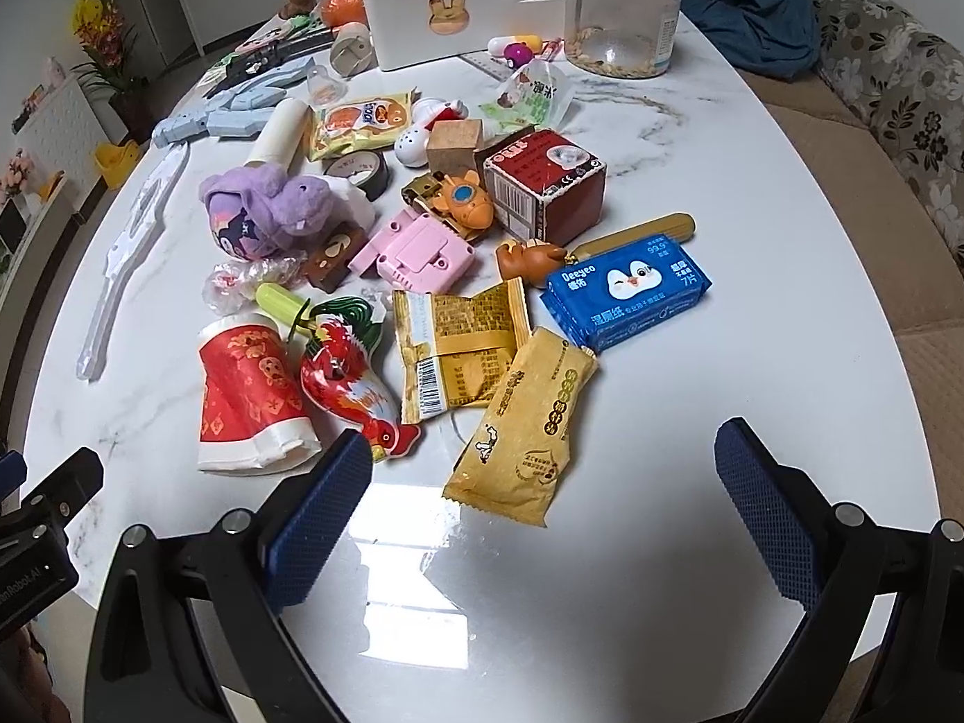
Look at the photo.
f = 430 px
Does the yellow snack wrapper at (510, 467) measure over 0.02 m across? Yes.
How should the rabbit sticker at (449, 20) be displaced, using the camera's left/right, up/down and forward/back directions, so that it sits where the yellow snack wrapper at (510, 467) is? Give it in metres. 0.086 right / 0.371 down / 0.195 back
